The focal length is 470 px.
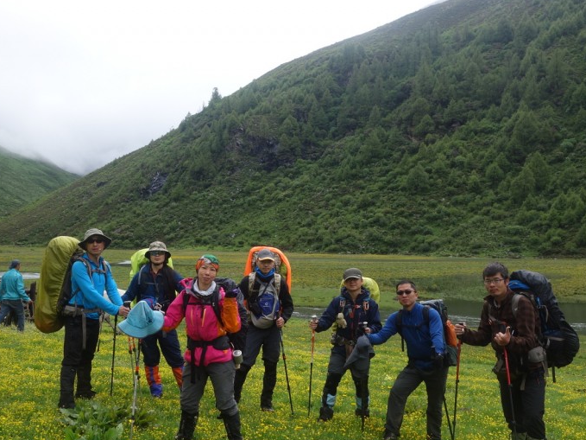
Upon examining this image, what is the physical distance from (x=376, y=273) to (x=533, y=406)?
5810cm

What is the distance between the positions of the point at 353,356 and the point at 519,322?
3336 millimetres

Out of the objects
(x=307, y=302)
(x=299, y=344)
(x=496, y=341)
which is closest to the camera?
(x=496, y=341)

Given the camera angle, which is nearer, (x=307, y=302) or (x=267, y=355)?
(x=267, y=355)

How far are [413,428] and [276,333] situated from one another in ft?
13.2

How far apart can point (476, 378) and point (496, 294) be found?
43.7ft

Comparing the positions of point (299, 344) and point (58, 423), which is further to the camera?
point (299, 344)

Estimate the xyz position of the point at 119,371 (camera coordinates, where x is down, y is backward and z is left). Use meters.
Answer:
(4.38, -13.26, 5.02)

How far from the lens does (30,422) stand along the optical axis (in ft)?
26.5

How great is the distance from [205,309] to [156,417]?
2852mm

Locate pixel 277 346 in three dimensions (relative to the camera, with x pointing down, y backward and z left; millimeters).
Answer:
(2736, -10046, 342)

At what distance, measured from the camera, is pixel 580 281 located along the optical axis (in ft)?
186

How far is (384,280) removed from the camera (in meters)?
58.8

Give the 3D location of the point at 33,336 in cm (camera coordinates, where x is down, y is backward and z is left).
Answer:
(455, -1778, 1009)

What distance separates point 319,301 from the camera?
45415mm

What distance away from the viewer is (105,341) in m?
19.1

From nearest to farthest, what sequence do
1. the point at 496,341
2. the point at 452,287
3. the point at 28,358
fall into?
the point at 496,341 → the point at 28,358 → the point at 452,287

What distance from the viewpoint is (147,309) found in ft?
25.2

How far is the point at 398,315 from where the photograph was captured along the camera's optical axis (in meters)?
9.68

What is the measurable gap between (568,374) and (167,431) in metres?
21.6

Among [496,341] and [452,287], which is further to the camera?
[452,287]

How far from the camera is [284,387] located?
14.0 metres

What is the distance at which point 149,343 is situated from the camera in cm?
1009
